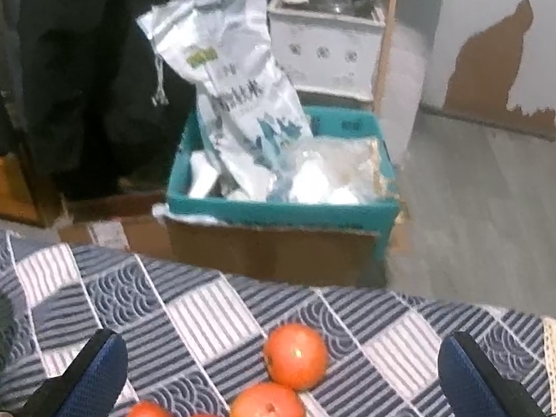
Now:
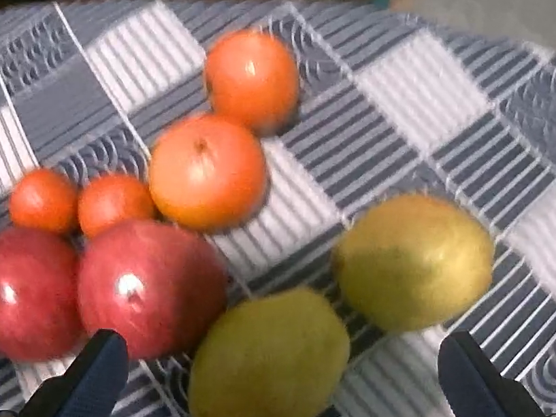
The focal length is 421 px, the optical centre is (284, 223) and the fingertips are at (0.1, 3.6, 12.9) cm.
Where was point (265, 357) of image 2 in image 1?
out of view
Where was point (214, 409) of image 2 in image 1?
out of view
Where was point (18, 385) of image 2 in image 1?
out of view
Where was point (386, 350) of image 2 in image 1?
out of view
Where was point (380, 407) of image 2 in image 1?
out of view
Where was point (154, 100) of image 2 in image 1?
[222, 356]
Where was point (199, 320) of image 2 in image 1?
out of view
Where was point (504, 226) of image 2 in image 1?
out of view
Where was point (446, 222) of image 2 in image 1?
out of view
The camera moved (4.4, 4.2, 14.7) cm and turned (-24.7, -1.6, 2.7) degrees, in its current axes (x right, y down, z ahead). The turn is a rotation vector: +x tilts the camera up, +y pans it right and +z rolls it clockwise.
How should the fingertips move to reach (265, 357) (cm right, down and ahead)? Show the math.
Match in image 1: out of view, so can't triangulate
Estimated depth: about 17.0 cm
Right of the camera: about -0.8 cm
Down from the camera: about 5.6 cm
Offset = (right, down, depth) - fingertips = (-0.8, 5.6, 17.0) - (0.1, 3.6, 12.9) = (-0.9, 2.0, 4.1) cm
Between the fingers? no
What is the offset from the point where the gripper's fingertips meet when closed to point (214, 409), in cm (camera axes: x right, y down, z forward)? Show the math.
Match in image 1: out of view, so can't triangulate
Estimated depth: about 16.7 cm
Right of the camera: about -3.0 cm
Down from the camera: about 8.0 cm
Offset = (right, down, depth) - fingertips = (-3.0, 8.0, 16.7) - (0.1, 3.6, 12.9) = (-3.1, 4.4, 3.8) cm
Between the fingers? no
